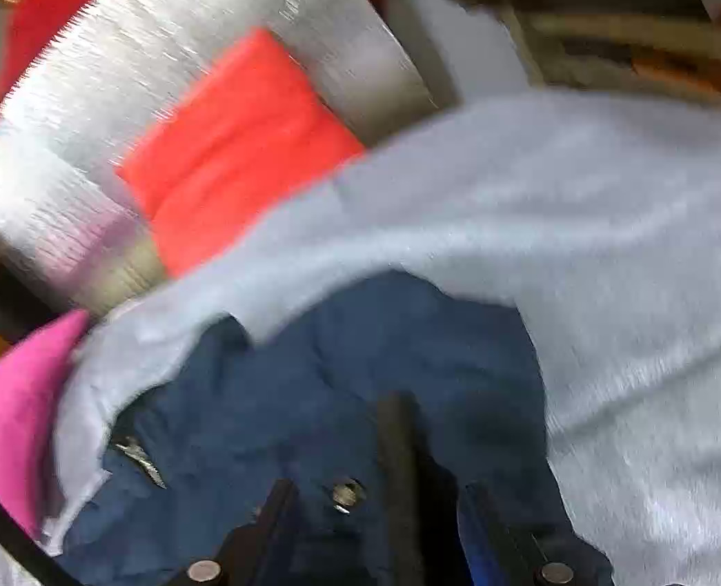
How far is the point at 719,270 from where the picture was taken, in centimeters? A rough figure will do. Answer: The depth is 16 cm.
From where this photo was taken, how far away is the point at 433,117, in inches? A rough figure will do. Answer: Looks like 32 in.
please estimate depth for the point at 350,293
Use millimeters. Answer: 256 mm.
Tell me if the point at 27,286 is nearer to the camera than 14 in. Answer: no
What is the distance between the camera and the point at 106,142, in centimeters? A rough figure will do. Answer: 73 cm.
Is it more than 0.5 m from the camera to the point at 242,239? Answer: yes
